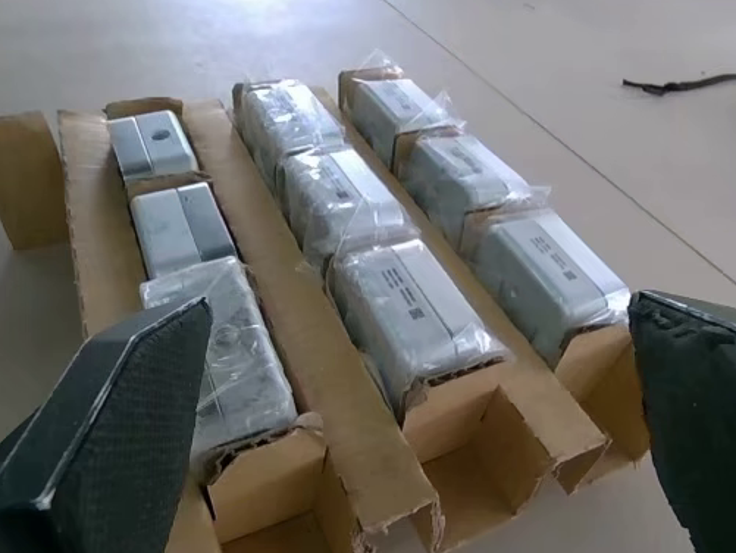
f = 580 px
> Which is farther away in this picture, the spot at column 724, row 384 or the spot at column 509, row 109? Reply in plain English.
My answer is the spot at column 509, row 109.
> How much farther from the viewer is the spot at column 639, row 209 than the spot at column 716, row 294? Give it in inches. Reply in plain English.
Looks like 1.4 inches.
> When you look at this photo, can you tell me which of the two, the spot at column 463, row 309 or the spot at column 650, row 105, is positioned farther away from the camera that took it? Reply in plain English.
The farther one is the spot at column 650, row 105.
> The spot at column 650, row 105 to the spot at column 529, row 86, how far? Give it in inches. Reply in plain English.
Close to 2.7 inches.
> How far is the spot at column 529, row 86 from where the picture was taken? Give it in inches. Reply in plain English.
Its depth is about 13.4 inches.
